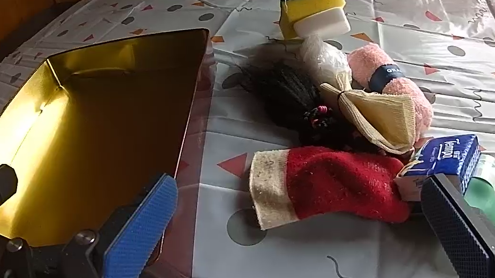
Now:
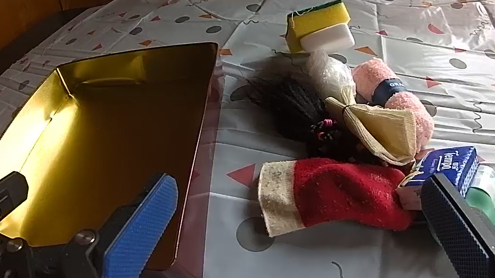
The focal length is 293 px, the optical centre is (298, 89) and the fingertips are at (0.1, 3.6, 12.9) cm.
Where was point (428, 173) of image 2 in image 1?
[428, 162]
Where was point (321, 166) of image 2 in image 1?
[314, 155]
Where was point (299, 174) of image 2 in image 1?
[292, 163]
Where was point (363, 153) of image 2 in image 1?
[360, 141]
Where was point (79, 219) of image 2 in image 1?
[68, 213]
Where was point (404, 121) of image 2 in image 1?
[402, 107]
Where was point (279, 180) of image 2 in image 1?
[271, 170]
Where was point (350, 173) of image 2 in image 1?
[346, 162]
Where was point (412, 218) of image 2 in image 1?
[411, 210]
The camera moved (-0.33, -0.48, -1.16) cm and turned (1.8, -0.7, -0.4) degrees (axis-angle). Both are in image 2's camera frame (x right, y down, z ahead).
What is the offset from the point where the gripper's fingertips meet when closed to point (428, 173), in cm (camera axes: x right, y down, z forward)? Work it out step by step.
Same point in image 1: (428, 162)
Lens distortion: too large to triangulate
Estimated depth ≈ 20.9 cm
Right of the camera ≈ 10.3 cm
Down from the camera ≈ 6.7 cm
Offset = (right, down, depth) - fingertips = (10.3, 6.7, 20.9) - (0.1, 3.6, 12.9) = (10.2, 3.1, 8.0) cm
Between the fingers? no
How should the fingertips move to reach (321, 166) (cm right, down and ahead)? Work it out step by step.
Same point in image 1: (314, 155)
Lens distortion: small
With the camera's turn undone = (314, 155) rotated by (-1.8, 0.7, 0.4) degrees = (317, 165)
Shift in x = 317 - 321 = -4 px, too small to triangulate
Estimated depth ≈ 22.8 cm
Right of the camera ≈ 1.8 cm
Down from the camera ≈ 6.2 cm
Offset = (right, down, depth) - fingertips = (1.8, 6.2, 22.8) - (0.1, 3.6, 12.9) = (1.7, 2.6, 9.9) cm
Between the fingers? no
